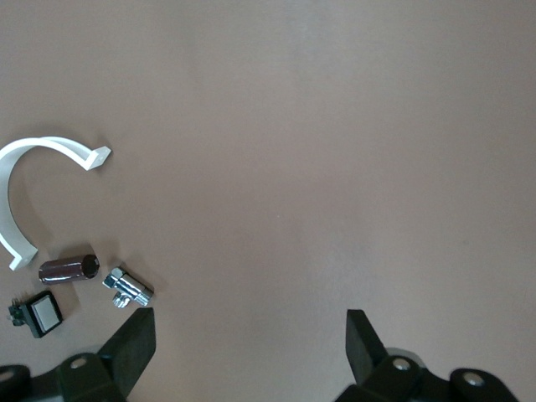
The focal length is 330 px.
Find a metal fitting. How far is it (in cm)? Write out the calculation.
Location: (129, 288)
Opposite edges: (115, 306), (135, 279)
Apparent size = sqrt((135 - 115)^2 + (306 - 279)^2) = 34 px
Actual size: about 4.2 cm
Depth = focal length * actual size / apparent size = 330 * 4.2 / 34 = 40.8 cm
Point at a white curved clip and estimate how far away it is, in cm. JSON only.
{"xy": [90, 159], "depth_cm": 34.6}
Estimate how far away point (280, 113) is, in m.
0.335
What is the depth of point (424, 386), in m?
0.098
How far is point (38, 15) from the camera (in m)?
0.338
